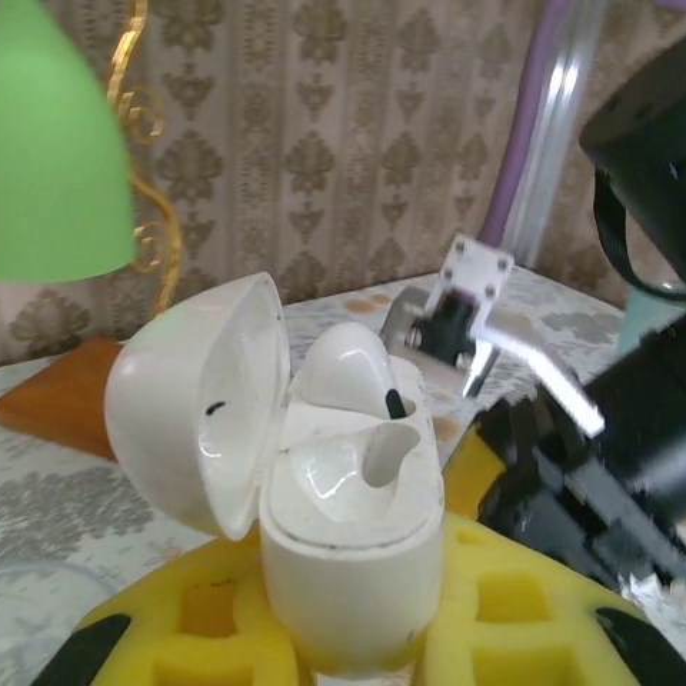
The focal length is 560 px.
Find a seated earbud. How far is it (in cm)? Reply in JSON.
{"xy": [348, 362], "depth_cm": 7.7}
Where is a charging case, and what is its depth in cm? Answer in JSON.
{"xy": [348, 516], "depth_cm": 5.9}
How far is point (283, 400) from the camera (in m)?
0.079
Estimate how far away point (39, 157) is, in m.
0.230
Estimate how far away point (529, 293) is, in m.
0.790
